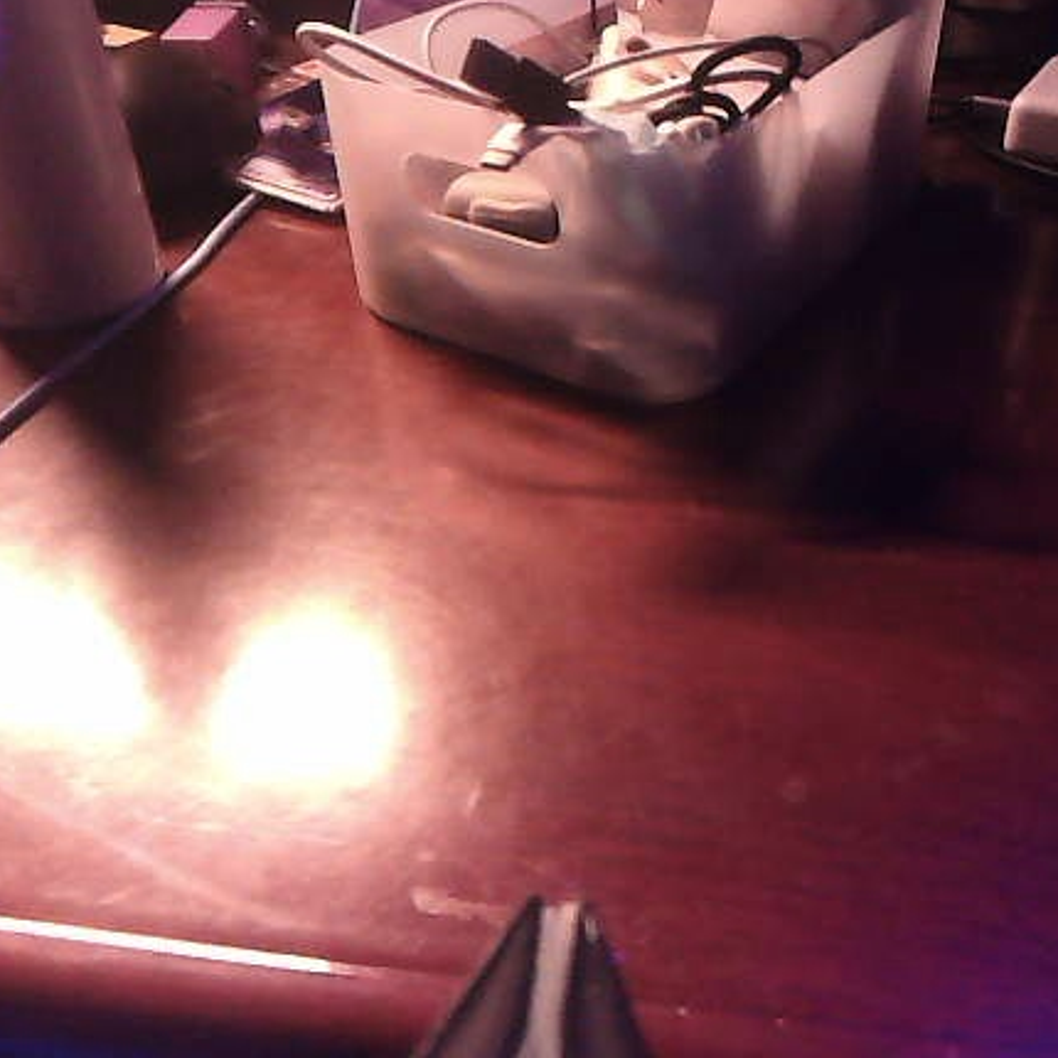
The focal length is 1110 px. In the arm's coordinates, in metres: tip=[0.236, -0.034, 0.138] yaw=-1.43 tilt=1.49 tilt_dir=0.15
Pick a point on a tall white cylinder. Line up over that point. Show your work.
Tall white cylinder: at (6, 99)
Where the gripper would land: below the image
Gap right in the image ≈ -0.197 m
Gap up in the image ≈ 0.289 m
Image right, in the arm's axes = (cos(yaw), sin(yaw)) = (cos(-1.43), sin(-1.43)) = (0.140, -0.990)
Image up, in the arm's axes = (-sin(yaw), cos(yaw)) = (0.990, 0.140)
Move = gap right × image right + gap up × image up = -0.197 × (0.140, -0.990) + 0.289 × (0.990, 0.140) = (0.259, 0.235) m
Target = tip + move = (0.236, -0.034) + (0.259, 0.235) = (0.495, 0.201) m
Distance to move = √(0.259² + 0.235²) = 0.350 m
Lined up already (within 0.02 m)? 0.350 ≥ 0.02, so no
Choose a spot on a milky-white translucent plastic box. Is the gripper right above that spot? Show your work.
Milky-white translucent plastic box: at (670, 247)
Where the gripper would land: below the image
Gap right in the image ≈ 0.006 m
Gap up in the image ≈ 0.248 m
Image right, in the arm's axes = (cos(yaw), sin(yaw)) = (cos(-1.43), sin(-1.43)) = (0.140, -0.990)
Image up, in the arm's axes = (-sin(yaw), cos(yaw)) = (0.990, 0.140)
Move = gap right × image right + gap up × image up = 0.006 × (0.140, -0.990) + 0.248 × (0.990, 0.140) = (0.246, 0.029) m
Target = tip + move = (0.236, -0.034) + (0.246, 0.029) = (0.482, -0.005) m
Distance to move = √(0.246² + 0.029²) = 0.248 m
Lined up (within 0.02 m)? 0.248 ≥ 0.02, so no
